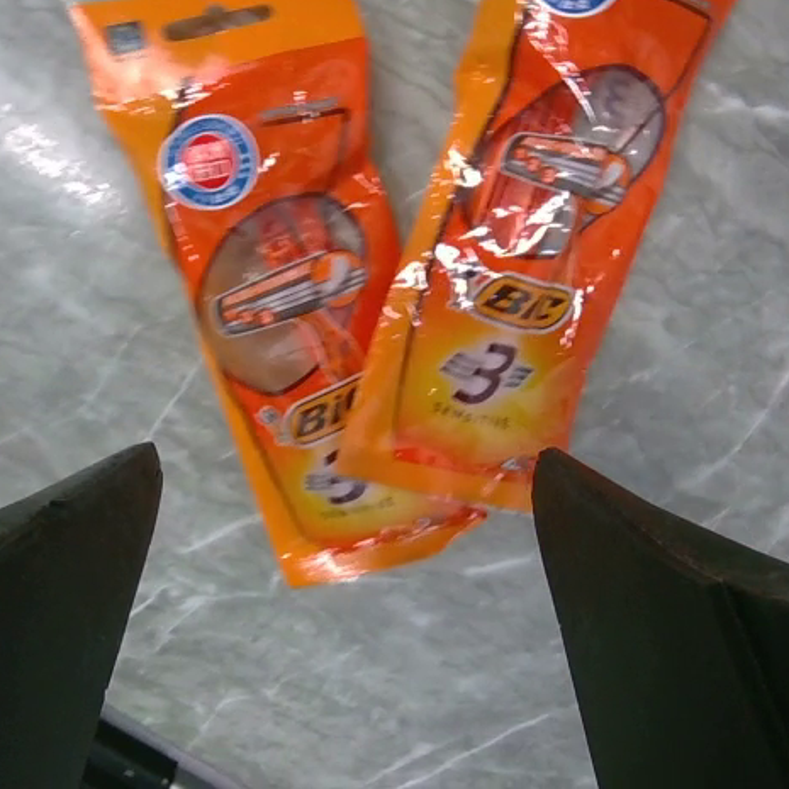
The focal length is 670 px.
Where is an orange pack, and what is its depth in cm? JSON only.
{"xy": [579, 67], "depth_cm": 16.9}
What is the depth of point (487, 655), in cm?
25.9
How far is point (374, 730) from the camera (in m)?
0.272
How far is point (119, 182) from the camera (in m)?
0.200
